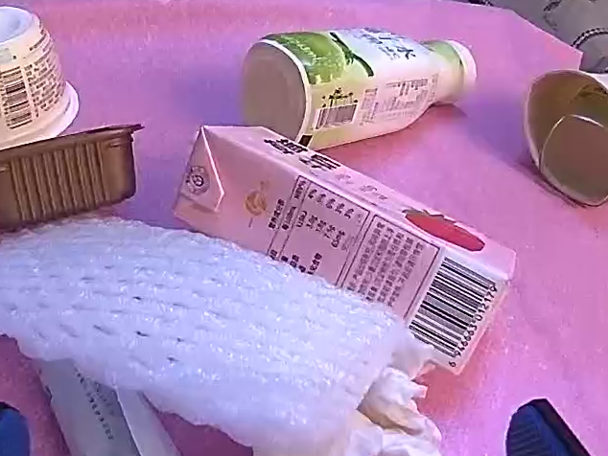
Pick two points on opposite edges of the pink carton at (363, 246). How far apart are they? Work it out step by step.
True size ≈ 11.8 cm
Endpoints: (191, 152), (493, 318)
Size in pixels = √((493 − 191)² + (318 − 152)²) = 345 px
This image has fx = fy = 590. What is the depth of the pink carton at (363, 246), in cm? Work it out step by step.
Depth = focal length × true size / size in pixels = 590 × 11.8 / 345 = 20.2 cm
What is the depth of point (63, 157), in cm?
19.4
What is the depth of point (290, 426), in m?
0.123
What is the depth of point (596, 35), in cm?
134.0
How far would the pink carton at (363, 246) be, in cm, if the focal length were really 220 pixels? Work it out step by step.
Depth = focal length × true size / size in pixels = 220 × 11.8 / 345 = 7.5 cm
